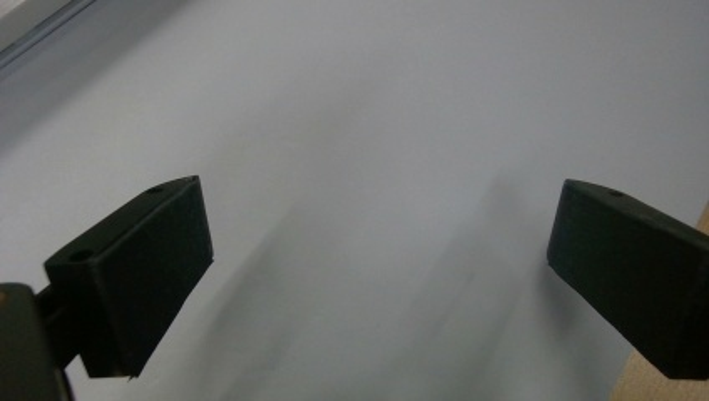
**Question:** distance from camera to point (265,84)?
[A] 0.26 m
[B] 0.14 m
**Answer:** [B] 0.14 m

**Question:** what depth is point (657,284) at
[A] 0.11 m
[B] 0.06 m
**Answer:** [B] 0.06 m

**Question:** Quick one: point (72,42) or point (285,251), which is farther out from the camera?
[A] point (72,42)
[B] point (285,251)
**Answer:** [A] point (72,42)

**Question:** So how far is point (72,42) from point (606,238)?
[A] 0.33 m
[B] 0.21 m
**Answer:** [B] 0.21 m

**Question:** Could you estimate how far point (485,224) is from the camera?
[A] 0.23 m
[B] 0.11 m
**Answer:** [B] 0.11 m

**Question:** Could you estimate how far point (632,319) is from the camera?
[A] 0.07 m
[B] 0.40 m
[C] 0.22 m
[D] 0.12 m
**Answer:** [A] 0.07 m

